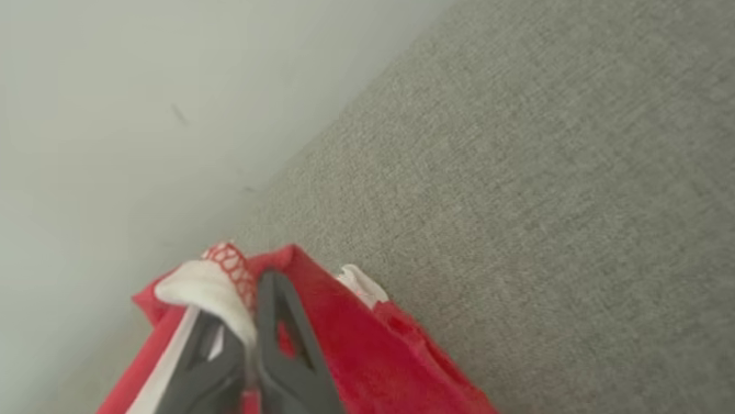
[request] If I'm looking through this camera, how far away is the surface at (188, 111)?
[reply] 15.0 in
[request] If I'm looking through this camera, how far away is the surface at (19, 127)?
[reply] 13.7 in
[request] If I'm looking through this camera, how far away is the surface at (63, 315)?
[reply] 18.9 in
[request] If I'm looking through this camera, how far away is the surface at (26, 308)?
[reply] 18.0 in
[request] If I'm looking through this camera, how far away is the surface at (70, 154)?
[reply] 14.7 in
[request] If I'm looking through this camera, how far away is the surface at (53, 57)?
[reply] 12.9 in
